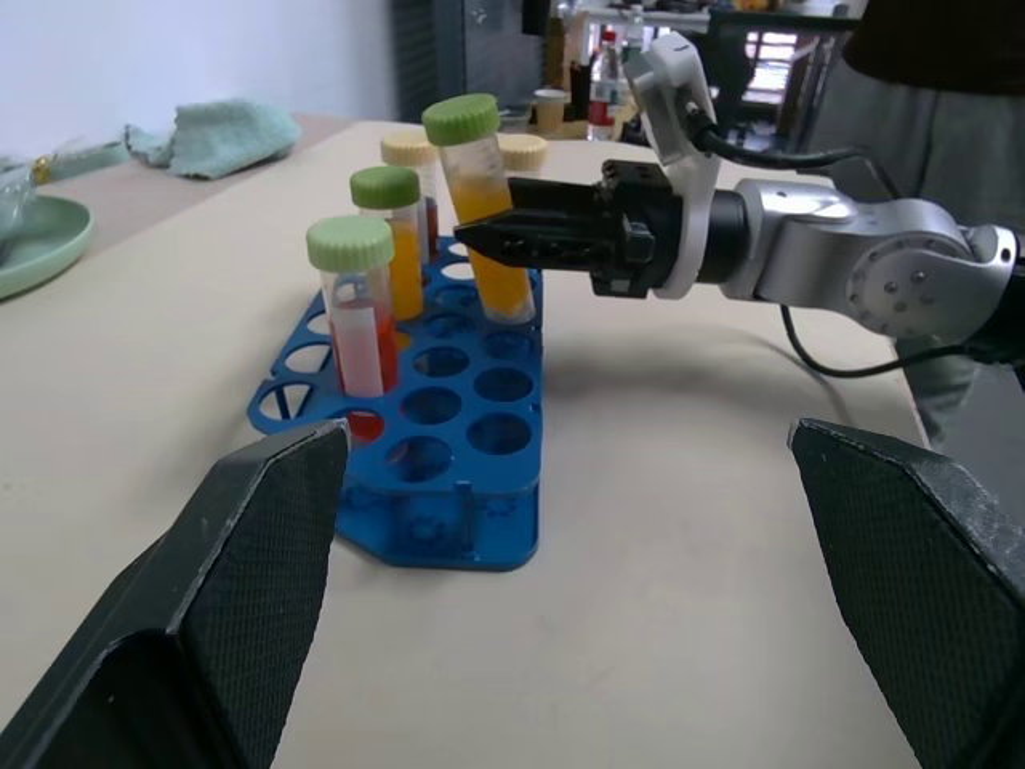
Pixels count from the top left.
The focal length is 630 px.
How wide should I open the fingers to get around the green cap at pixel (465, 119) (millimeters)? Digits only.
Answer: 31
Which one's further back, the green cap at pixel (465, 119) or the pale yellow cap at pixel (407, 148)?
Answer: pale yellow cap
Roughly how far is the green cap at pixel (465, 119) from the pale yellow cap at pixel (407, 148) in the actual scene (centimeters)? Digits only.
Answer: 11.2
